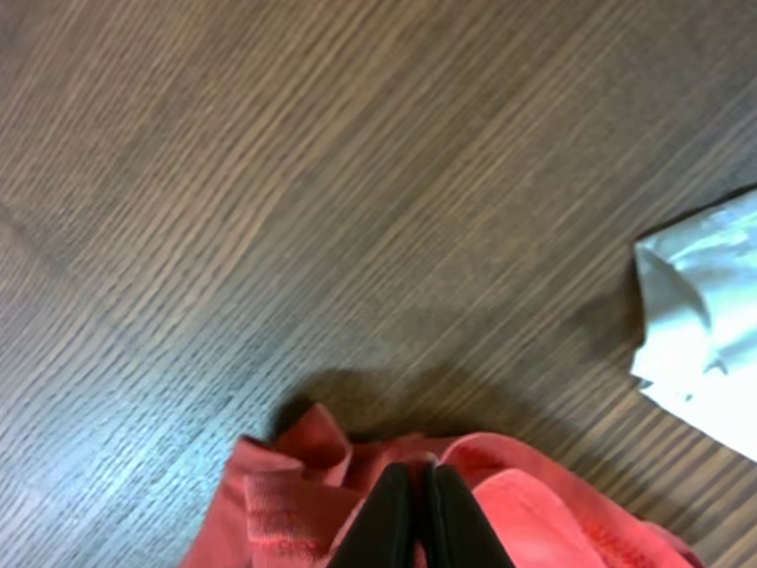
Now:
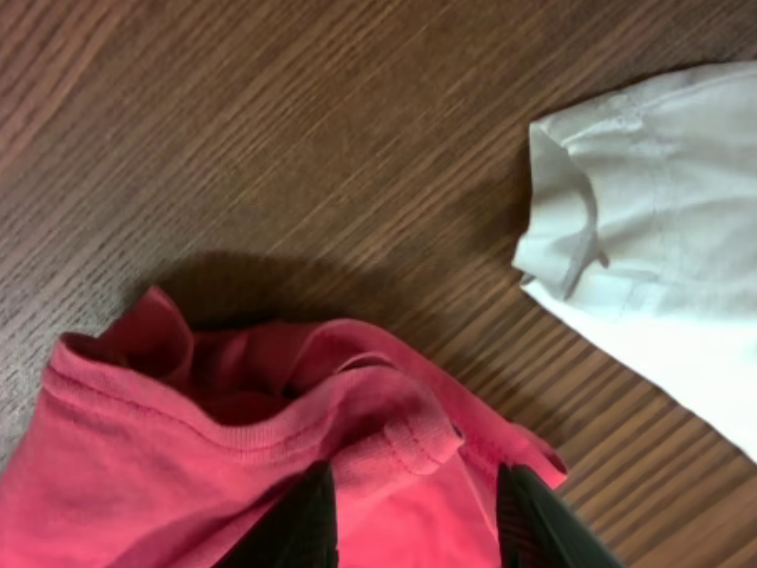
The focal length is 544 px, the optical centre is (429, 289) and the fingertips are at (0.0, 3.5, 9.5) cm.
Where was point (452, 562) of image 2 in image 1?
out of view
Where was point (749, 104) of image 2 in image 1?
out of view
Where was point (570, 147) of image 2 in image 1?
[677, 263]
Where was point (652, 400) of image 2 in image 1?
out of view
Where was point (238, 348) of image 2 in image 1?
[386, 459]
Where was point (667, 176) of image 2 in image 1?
out of view
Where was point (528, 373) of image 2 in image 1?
[656, 471]
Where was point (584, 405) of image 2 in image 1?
[717, 500]
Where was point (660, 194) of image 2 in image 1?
out of view
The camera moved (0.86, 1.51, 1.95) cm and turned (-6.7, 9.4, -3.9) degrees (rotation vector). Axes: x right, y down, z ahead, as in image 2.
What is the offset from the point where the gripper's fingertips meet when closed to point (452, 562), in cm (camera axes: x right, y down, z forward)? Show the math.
In image 1: out of view, so can't triangulate
Estimated depth: about 17.5 cm
Right of the camera = (x - centre x) * depth / focal length = (452 - 429) * 17.5 / 544 = 0.7 cm
Down from the camera = (y - centre y) * depth / focal length = (562 - 289) * 17.5 / 544 = 8.8 cm
From the fingertips = (right, down, depth) - fingertips = (0.7, 8.8, 17.5) - (0.0, 3.5, 9.5) = (0.7, 5.3, 8.0) cm
Between the fingers? no
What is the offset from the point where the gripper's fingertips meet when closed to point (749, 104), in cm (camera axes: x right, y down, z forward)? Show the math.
In image 1: out of view, so can't triangulate
Estimated depth: about 14.2 cm
Right of the camera: about 8.5 cm
Down from the camera: about -4.9 cm
From the fingertips = (right, down, depth) - fingertips = (8.5, -4.9, 14.2) - (0.0, 3.5, 9.5) = (8.5, -8.4, 4.7) cm
Between the fingers? no
